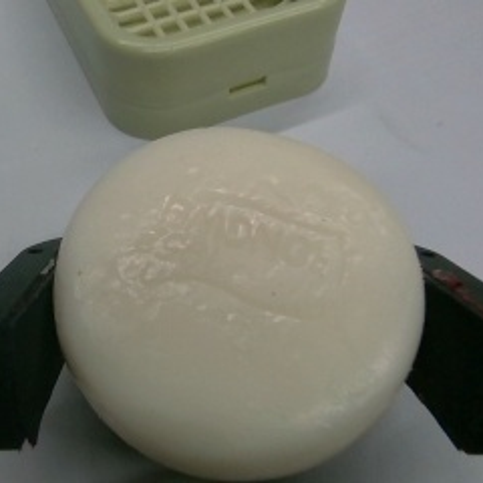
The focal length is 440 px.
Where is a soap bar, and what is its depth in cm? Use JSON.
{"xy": [238, 302], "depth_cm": 6.7}
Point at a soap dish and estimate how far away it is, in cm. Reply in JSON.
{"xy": [198, 51], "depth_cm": 12.2}
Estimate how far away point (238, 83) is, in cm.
13.7
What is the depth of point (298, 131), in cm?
14.3
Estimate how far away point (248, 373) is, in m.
0.063
